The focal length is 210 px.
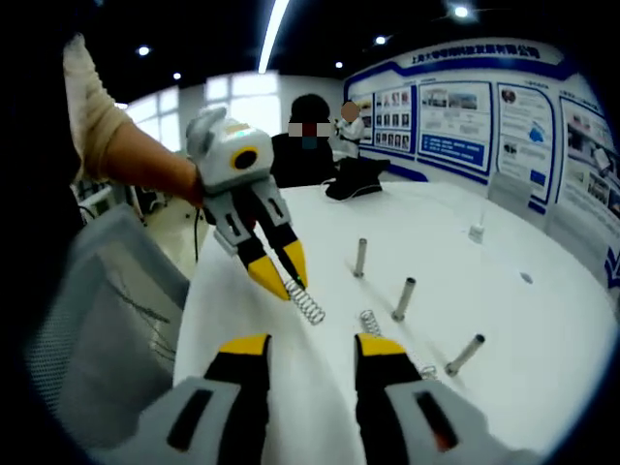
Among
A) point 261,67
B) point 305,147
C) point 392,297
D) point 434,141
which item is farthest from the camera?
point 261,67

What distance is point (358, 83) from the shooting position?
3.272m

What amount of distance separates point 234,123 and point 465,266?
40.6 centimetres

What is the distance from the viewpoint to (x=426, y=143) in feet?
7.237

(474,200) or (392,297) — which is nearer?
(392,297)

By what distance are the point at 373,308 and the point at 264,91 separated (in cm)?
481.9

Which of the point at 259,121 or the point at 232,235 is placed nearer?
the point at 232,235

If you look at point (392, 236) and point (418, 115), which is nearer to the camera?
point (392, 236)

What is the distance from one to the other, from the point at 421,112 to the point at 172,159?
299.0cm

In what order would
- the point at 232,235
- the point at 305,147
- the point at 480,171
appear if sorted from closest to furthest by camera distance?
the point at 232,235, the point at 305,147, the point at 480,171

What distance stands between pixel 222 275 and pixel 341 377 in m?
0.224

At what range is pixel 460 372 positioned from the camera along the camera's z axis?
0.445 ft

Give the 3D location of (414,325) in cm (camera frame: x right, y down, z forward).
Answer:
(11.9, 10.2, 20.3)

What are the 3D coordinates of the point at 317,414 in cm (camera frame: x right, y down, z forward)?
(0.4, 14.6, 12.4)

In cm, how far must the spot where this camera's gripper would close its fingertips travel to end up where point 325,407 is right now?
8.1

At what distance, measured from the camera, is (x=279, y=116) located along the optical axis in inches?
153.83

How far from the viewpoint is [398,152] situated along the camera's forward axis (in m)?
2.826

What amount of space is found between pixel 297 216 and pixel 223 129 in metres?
0.348

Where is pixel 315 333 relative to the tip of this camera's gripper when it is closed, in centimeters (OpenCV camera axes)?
(-0.1, 4.0, 7.8)

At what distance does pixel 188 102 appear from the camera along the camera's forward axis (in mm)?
3086

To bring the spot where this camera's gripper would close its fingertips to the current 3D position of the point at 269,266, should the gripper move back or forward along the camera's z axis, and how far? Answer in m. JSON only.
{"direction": "forward", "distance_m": 0.056}

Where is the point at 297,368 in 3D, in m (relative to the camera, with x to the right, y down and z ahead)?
(-0.014, 0.123, 0.165)

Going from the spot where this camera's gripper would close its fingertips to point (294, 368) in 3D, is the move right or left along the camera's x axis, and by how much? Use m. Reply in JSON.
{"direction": "left", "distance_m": 0.022}

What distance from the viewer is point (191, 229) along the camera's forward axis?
2301 mm

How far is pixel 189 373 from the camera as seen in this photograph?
0.472ft

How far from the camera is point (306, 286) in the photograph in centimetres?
19.4

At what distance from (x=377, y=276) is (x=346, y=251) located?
0.081 metres
